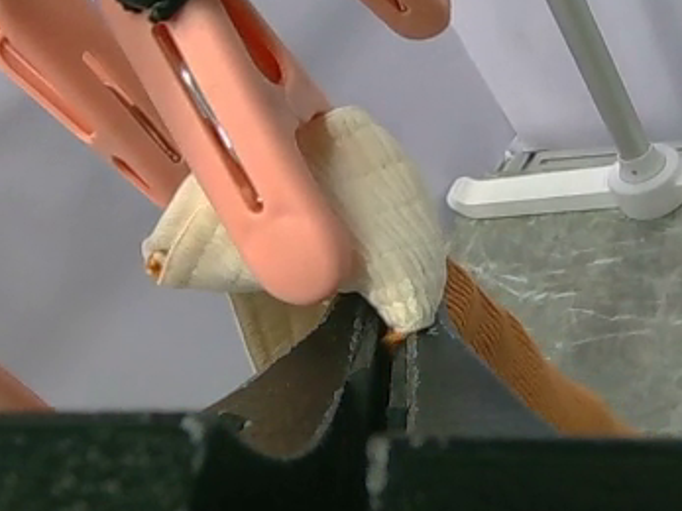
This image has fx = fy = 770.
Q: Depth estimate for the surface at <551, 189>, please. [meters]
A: 0.624 m
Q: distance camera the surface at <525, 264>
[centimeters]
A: 60.2 cm
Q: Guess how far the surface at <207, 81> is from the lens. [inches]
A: 4.1 in
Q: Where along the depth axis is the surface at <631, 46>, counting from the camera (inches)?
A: 23.9 in
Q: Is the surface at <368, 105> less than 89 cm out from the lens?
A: Yes
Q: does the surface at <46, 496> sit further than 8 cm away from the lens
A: No
